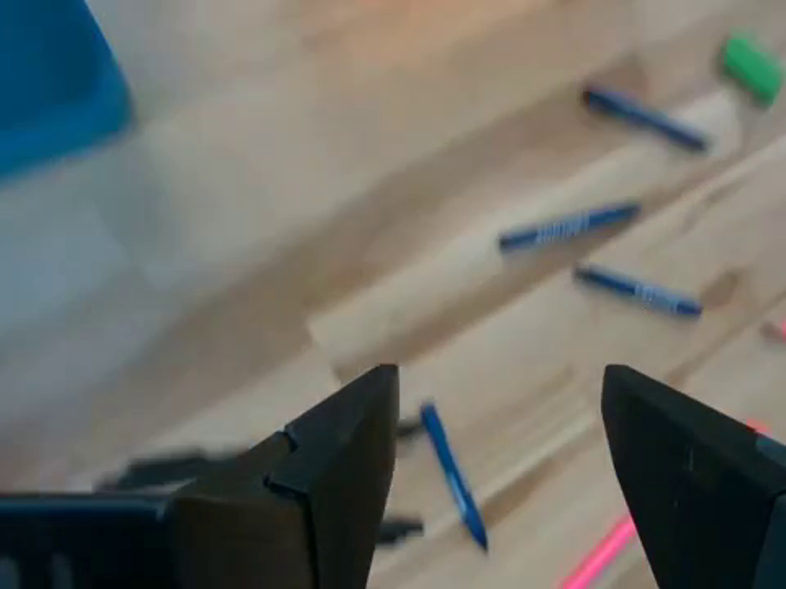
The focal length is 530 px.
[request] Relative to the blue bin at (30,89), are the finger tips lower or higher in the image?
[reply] lower
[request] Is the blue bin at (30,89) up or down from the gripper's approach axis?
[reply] up
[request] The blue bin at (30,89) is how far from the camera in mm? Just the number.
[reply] 209
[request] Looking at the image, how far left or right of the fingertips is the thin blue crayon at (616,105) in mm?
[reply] right by 74
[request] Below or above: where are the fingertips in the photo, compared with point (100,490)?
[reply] above
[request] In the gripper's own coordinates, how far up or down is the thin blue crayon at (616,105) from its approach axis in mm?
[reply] up by 57
